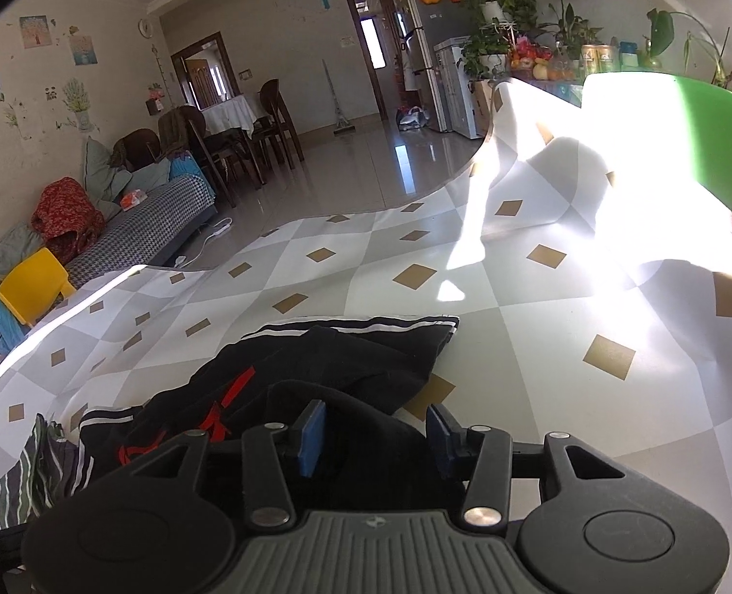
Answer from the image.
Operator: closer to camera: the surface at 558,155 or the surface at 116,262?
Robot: surface at 558,155
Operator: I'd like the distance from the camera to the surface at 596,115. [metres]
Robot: 0.4
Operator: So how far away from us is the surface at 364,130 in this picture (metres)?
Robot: 4.0
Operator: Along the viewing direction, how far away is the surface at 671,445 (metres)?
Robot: 0.2
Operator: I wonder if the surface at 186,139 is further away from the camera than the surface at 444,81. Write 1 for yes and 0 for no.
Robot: 0
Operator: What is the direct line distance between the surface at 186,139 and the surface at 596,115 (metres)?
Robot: 2.4
